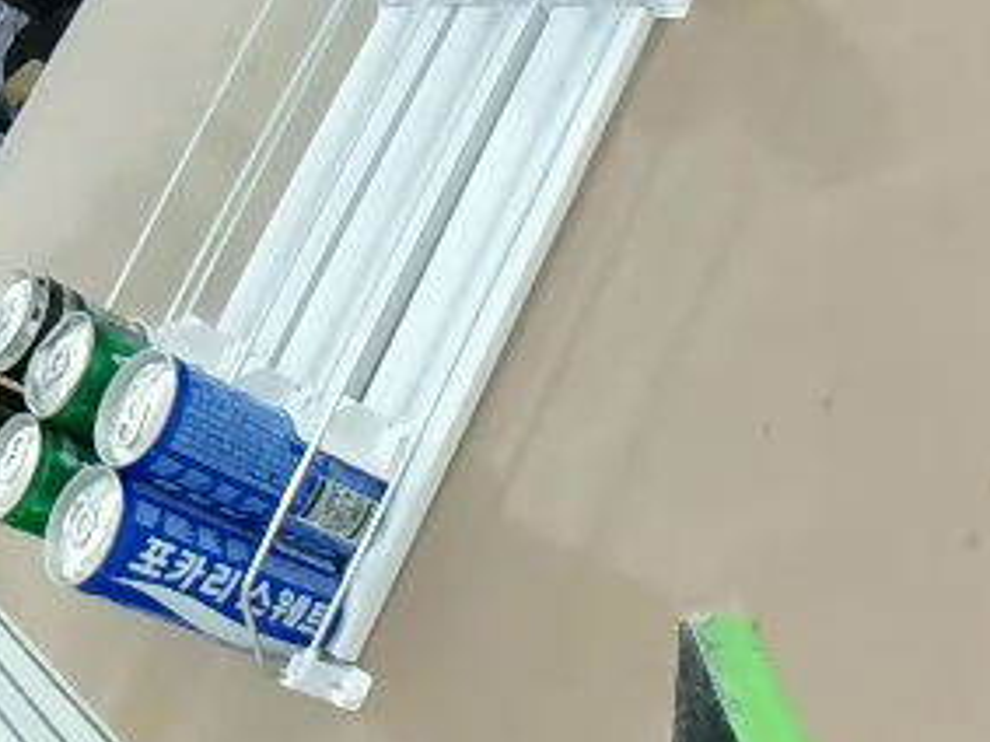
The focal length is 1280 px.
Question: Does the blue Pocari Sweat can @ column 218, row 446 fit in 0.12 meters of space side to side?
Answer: Yes.

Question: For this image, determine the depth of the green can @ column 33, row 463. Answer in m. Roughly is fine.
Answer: 0.55 meters.

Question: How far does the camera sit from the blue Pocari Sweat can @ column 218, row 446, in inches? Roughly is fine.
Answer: 20 inches.

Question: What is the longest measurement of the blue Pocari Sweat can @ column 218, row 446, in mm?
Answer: 132 millimeters.

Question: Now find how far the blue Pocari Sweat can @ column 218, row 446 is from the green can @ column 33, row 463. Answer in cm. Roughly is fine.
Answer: 10 centimeters.

